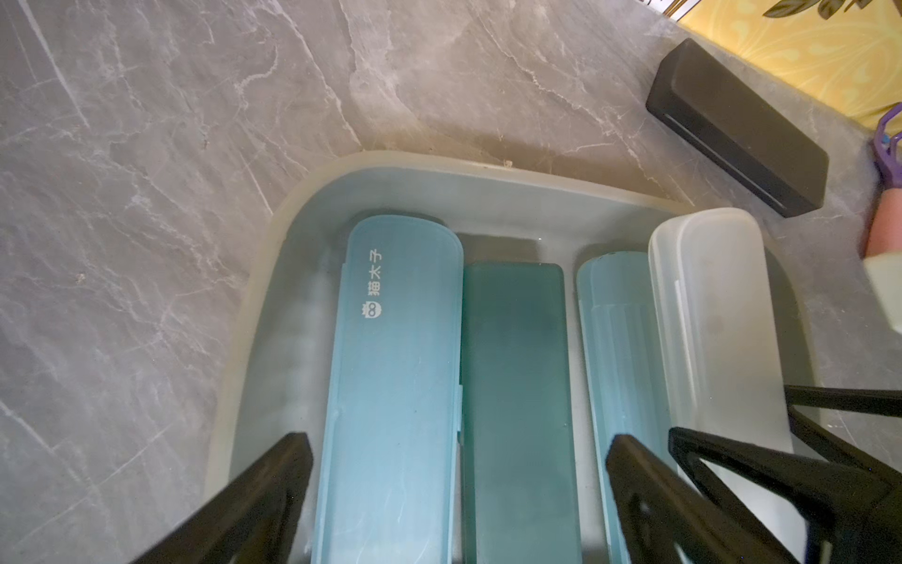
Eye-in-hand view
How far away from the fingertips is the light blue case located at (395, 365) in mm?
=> 93 millimeters
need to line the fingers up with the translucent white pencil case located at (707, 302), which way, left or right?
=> Right
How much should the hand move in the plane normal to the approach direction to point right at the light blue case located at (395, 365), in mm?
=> 33 millimeters left, 38 millimeters down
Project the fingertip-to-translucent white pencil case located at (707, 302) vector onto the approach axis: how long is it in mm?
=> 90 millimeters
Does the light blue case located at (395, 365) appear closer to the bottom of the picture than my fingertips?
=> No
